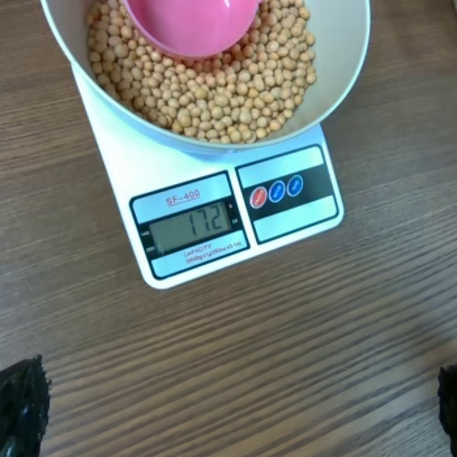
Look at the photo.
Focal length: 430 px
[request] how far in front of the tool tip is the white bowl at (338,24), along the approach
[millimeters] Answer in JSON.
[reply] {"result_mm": 206}
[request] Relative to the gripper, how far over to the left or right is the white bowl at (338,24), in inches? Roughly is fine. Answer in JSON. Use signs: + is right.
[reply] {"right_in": 2}
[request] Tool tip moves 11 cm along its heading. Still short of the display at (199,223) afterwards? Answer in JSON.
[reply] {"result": true}
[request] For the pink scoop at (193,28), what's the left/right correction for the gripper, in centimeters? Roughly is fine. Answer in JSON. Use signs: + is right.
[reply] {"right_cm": -4}
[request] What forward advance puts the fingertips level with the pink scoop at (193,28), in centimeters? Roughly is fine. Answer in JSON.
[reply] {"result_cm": 23}
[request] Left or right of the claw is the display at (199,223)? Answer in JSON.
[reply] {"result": "left"}
